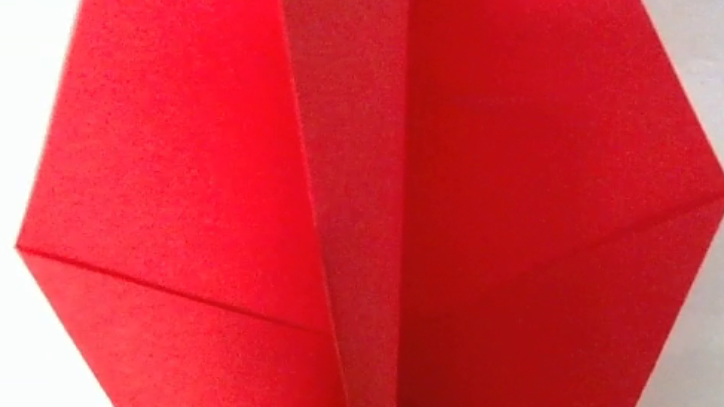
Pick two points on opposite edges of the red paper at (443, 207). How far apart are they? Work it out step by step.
Physical size ≈ 11.3 cm
Edge pixels: (28, 207), (723, 207)
Size in pixels = 723 - 28 = 695 px
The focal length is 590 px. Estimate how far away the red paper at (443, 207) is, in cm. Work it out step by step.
Distance = focal length * physical size / size in pixels = 590 * 11.3 / 695 = 9.6 cm
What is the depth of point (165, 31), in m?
0.093
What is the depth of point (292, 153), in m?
0.094
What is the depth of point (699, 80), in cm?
9.6
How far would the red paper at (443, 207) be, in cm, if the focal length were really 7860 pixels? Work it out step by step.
Distance = focal length * physical size / size in pixels = 7860 * 11.3 / 695 = 127.8 cm
